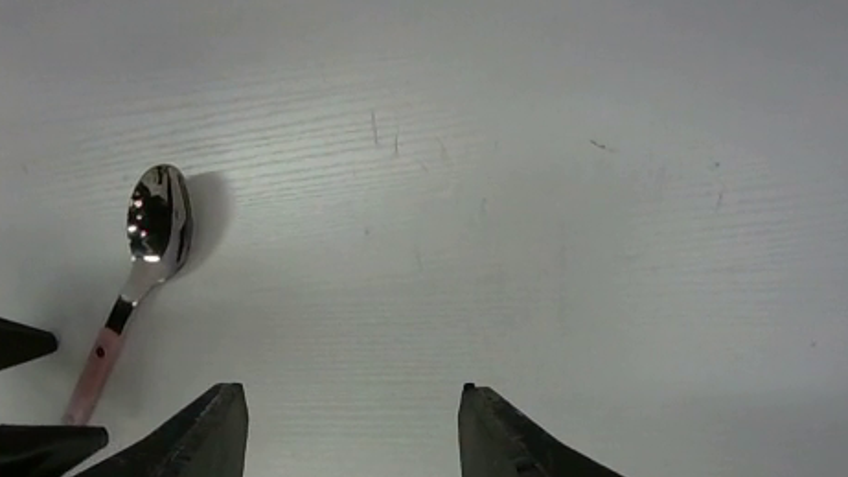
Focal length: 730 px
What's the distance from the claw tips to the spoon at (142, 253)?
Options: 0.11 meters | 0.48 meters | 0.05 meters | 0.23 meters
0.23 meters
